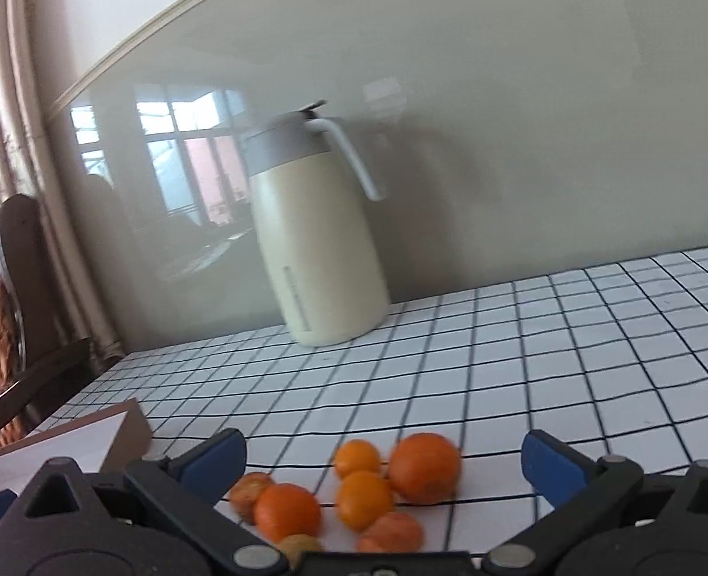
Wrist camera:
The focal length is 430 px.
depth of pixel <410, 312> - 52.9 centimeters.
direct distance pixel <410, 312>–pixel <29, 493> - 48.6 centimeters.
depth reading for pixel <600, 3> - 40.1 centimeters.
viewer distance to pixel <148, 320> - 78.5 centimeters.
pixel <576, 356> distance from lens - 32.0 centimeters.
pixel <29, 493> depth estimate - 6.3 centimeters.
closer to camera (pixel <193, 139> vs pixel <413, 306>) - Pixel <413, 306>.
